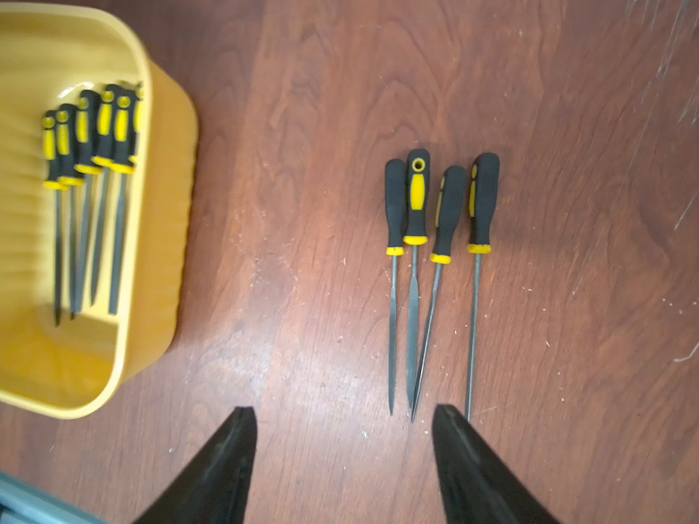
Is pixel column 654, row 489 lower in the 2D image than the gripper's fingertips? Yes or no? yes
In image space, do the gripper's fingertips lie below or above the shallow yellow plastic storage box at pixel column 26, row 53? below
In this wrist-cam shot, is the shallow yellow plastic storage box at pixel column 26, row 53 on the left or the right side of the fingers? left
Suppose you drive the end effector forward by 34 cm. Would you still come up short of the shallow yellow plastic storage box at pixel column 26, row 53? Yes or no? no
